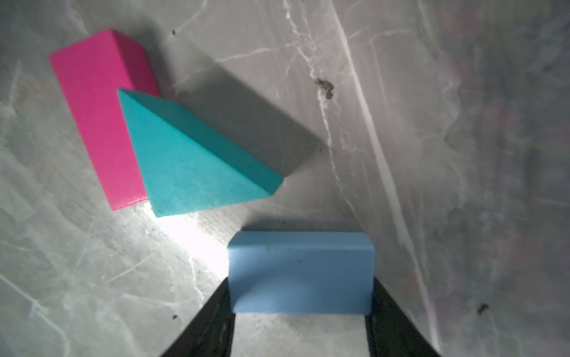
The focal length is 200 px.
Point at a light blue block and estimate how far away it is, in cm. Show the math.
Location: (294, 272)
Opposite edges: (229, 271), (373, 273)
Size in pixels = √((373 − 229)² + (273 − 271)²) = 144 px
Physical size ≈ 5.7 cm
Distance = focal length × physical size / size in pixels = 200 × 5.7 / 144 = 7.9 cm
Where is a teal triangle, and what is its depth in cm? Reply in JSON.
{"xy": [199, 172], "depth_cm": 6.5}
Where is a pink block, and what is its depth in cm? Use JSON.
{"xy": [101, 65], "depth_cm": 7.4}
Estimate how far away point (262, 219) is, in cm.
9.6
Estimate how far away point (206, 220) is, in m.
0.097
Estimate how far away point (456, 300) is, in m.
0.098
